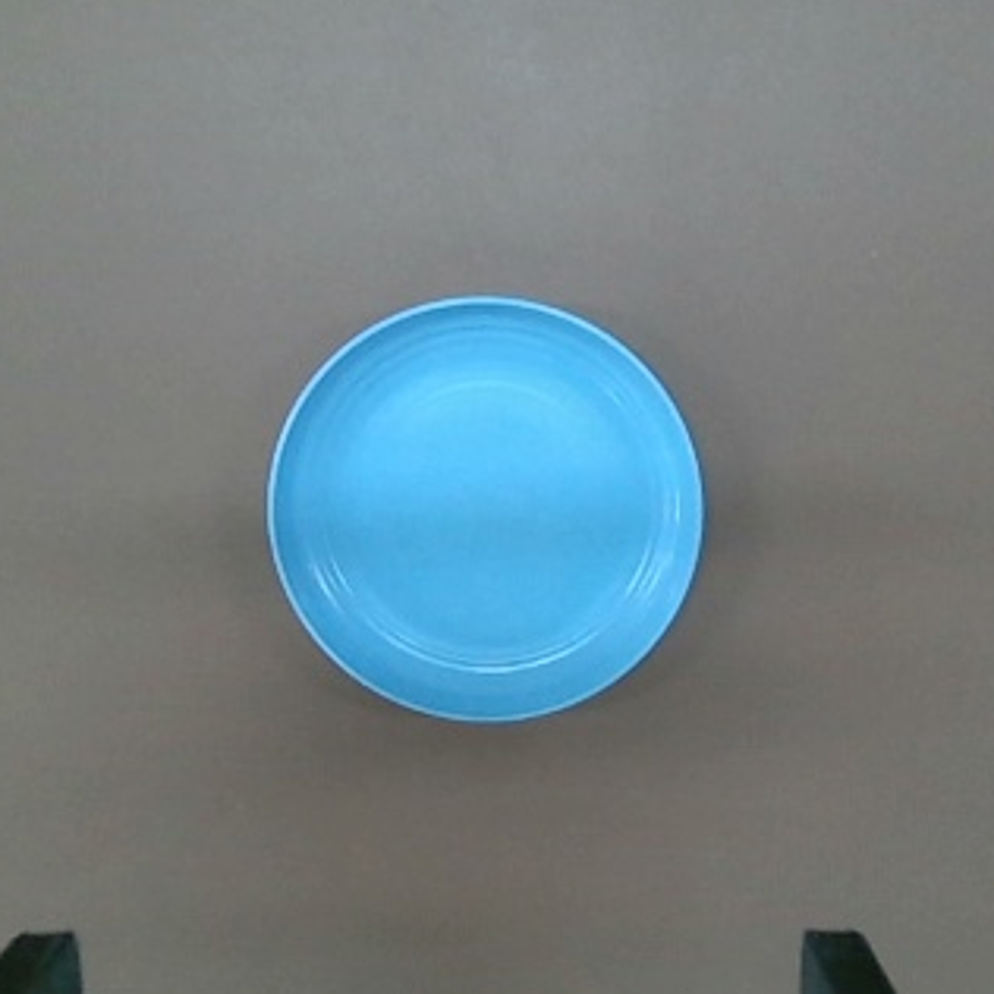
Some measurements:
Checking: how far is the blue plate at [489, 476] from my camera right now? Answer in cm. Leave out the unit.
57.0
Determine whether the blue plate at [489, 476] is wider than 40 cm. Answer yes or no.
no
